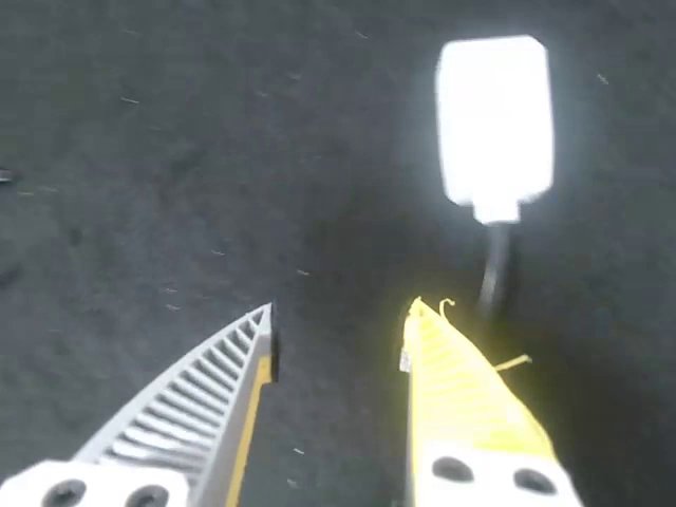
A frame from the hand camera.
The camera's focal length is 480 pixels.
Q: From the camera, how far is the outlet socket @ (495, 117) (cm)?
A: Approximately 14.2 centimeters.
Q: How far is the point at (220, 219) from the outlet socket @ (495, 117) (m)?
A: Approximately 0.100 meters.
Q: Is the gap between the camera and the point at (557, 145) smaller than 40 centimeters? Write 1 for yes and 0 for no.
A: 1
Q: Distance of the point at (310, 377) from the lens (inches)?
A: Approximately 6.4 inches.
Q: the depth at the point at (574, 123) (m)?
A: Approximately 0.167 meters.
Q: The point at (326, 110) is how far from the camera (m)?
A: Approximately 0.182 meters.
